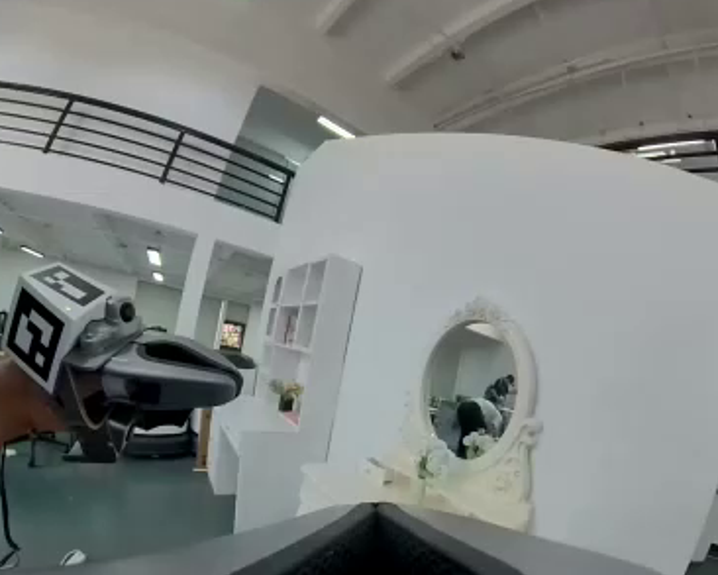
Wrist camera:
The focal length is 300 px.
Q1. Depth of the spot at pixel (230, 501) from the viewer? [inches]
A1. It's about 71.7 inches away.

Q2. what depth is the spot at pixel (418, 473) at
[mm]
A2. It's 943 millimetres away.

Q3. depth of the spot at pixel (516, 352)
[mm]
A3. 986 millimetres.

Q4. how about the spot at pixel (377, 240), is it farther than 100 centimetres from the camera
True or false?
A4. True

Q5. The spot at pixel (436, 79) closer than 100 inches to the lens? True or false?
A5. False

